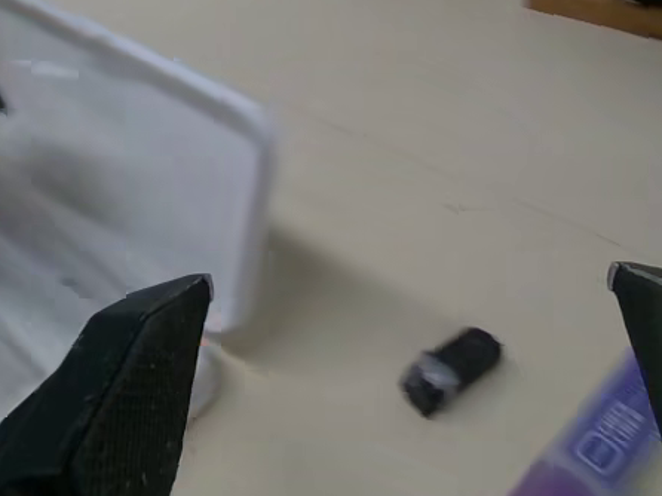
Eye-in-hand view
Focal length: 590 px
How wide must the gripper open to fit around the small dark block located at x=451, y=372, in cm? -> 1.9 cm
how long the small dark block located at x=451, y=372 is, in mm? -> 42 mm
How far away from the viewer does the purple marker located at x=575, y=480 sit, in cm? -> 18.8 cm
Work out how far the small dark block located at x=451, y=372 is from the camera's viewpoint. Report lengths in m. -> 0.218 m
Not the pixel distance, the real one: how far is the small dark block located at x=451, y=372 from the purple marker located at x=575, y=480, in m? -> 0.054 m
